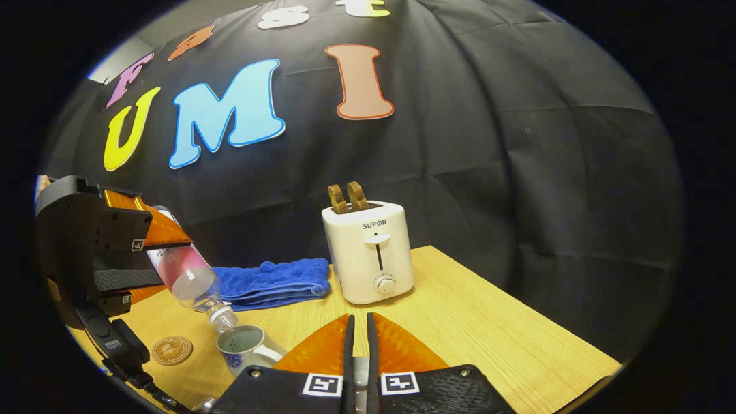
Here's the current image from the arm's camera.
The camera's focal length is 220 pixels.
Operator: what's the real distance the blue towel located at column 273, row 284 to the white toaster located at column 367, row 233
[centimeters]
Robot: 22.4
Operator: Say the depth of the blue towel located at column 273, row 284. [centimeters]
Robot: 38.0
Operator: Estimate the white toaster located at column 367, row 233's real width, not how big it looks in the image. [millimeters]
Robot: 121
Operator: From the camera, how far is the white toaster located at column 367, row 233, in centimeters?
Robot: 30.5
